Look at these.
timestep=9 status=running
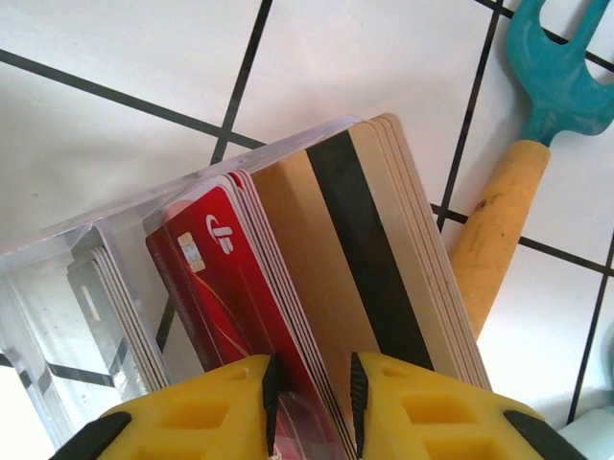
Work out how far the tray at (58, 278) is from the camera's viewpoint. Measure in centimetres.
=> 13.3 centimeters
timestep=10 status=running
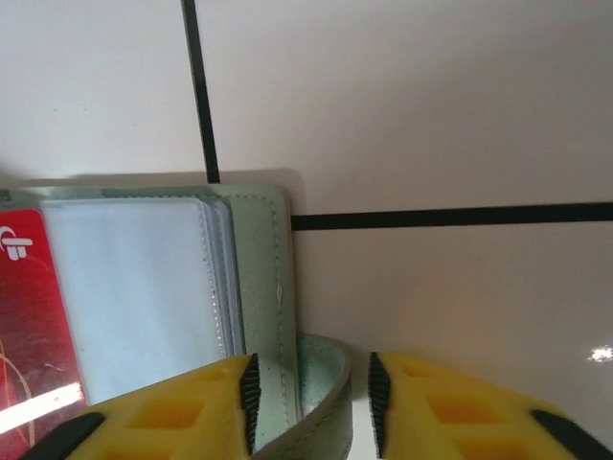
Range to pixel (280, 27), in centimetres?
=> 8.7 centimeters
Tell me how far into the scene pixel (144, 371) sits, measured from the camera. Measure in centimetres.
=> 12.0 centimeters
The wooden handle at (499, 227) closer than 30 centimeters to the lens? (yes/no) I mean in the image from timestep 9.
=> Yes
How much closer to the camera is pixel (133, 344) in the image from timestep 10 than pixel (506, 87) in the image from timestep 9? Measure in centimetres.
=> 5.8 centimeters
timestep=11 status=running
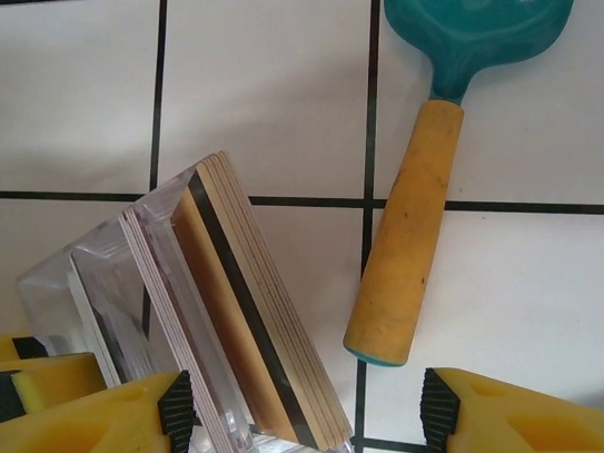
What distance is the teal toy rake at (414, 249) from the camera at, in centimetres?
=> 16.1 centimeters
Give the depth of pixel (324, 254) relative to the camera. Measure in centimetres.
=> 18.9 centimeters
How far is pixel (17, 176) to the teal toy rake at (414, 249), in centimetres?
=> 19.7 centimeters
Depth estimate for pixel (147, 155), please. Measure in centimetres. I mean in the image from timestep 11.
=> 20.6 centimeters
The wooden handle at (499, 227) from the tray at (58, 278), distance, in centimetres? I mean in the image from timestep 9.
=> 16.9 centimeters
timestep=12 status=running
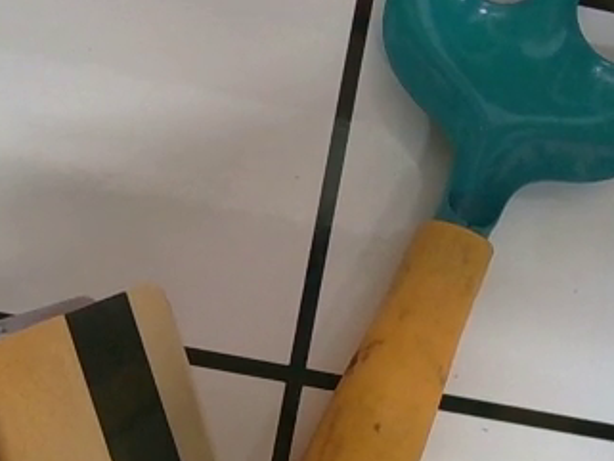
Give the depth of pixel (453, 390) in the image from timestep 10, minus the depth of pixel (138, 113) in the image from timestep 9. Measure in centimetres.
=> -6.9 centimeters
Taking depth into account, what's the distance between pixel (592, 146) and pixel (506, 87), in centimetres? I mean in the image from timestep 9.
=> 5.8 centimeters
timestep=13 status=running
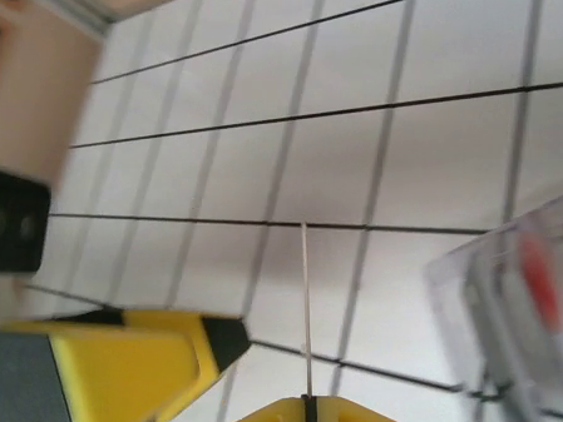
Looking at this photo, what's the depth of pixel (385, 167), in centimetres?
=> 37.4 centimeters
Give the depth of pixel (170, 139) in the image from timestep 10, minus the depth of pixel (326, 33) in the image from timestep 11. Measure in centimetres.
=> -8.9 centimeters
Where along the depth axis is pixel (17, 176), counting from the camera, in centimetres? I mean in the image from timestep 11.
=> 21.9 centimeters
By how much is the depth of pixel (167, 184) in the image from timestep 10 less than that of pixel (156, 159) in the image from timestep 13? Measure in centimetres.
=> 46.3 centimeters
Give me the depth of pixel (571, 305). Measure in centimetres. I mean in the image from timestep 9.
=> 18.8 centimeters
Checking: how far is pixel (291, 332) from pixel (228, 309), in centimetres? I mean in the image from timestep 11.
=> 1.9 centimeters
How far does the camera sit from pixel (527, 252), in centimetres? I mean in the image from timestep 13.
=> 23.9 centimeters
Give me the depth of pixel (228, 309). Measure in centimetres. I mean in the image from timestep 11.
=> 11.9 centimeters
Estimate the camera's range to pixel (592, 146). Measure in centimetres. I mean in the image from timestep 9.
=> 19.0 centimeters
